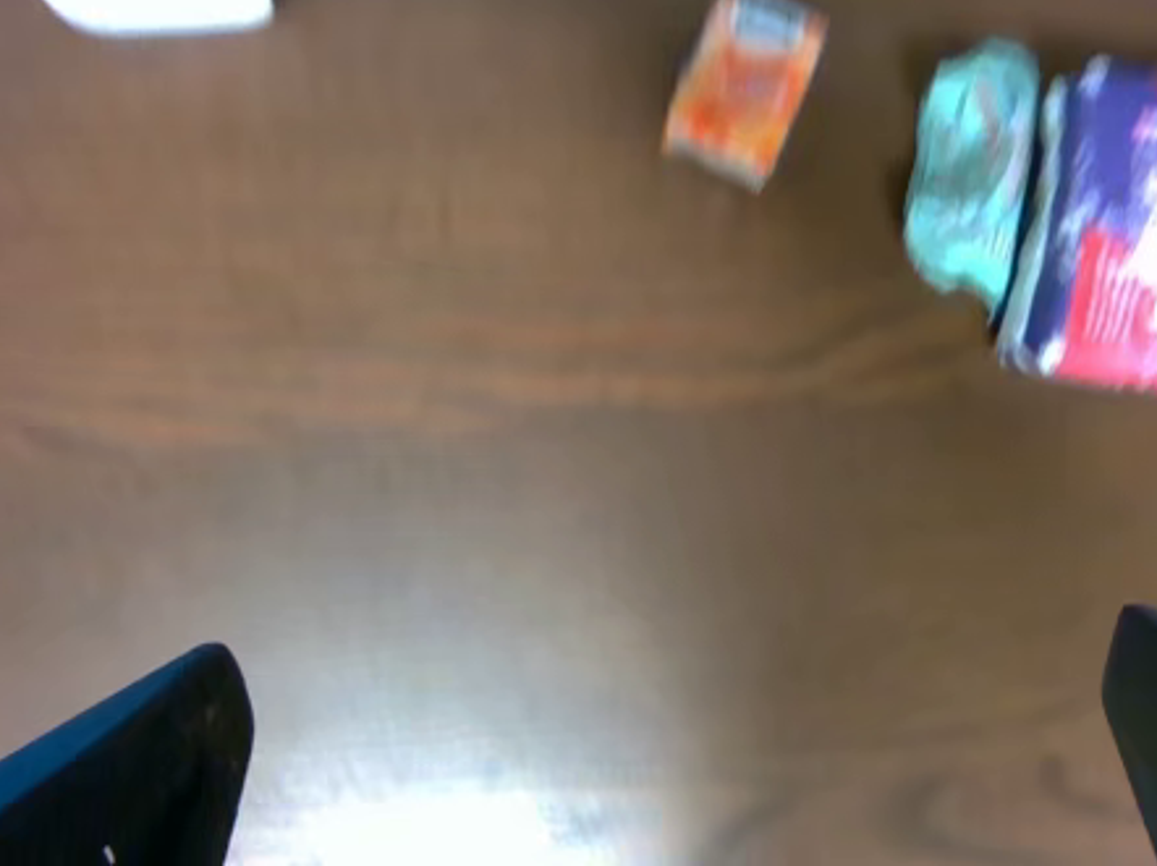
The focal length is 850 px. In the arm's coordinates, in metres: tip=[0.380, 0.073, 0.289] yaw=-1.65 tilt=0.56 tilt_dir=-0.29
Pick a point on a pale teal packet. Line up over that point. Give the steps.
Pale teal packet: pixel (967, 187)
Spot straight below the gripper: (571, 544)
Offset right in the image ≈ 0.171 m
Offset up in the image ≈ 0.160 m
Image right, in the arm's axes = (cos(yaw), sin(yaw)) = (cos(-1.65), sin(-1.65)) = (-0.079, -0.997)
Image up, in the arm's axes = (-sin(yaw), cos(yaw)) = (0.997, -0.079)
Move = offset right × image right + offset up × image up = 0.171 × (-0.079, -0.997) + 0.160 × (0.997, -0.079) = (0.146, -0.183) m
Target = tip + move = (0.380, 0.073) + (0.146, -0.183) = (0.526, -0.110) m
Distance to move = √(0.146² + (-0.183)²) = 0.234 m
Lined up already (within 0.02 m)? 0.234 ≥ 0.02, so no
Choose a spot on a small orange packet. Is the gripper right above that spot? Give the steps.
Small orange packet: pixel (747, 77)
Spot straight below the gripper: (571, 544)
Offset right in the image ≈ 0.071 m
Offset up in the image ≈ 0.206 m
Image right, in the arm's axes = (cos(yaw), sin(yaw)) = (cos(-1.65), sin(-1.65)) = (-0.079, -0.997)
Image up, in the arm's axes = (-sin(yaw), cos(yaw)) = (0.997, -0.079)
Move = offset right × image right + offset up × image up = 0.071 × (-0.079, -0.997) + 0.206 × (0.997, -0.079) = (0.200, -0.087) m
Target = tip + move = (0.380, 0.073) + (0.200, -0.087) = (0.580, -0.014) m
Distance to move = √(0.200² + (-0.087)²) = 0.218 m
Lined up (within 0.02 m)? 0.218 ≥ 0.02, so no
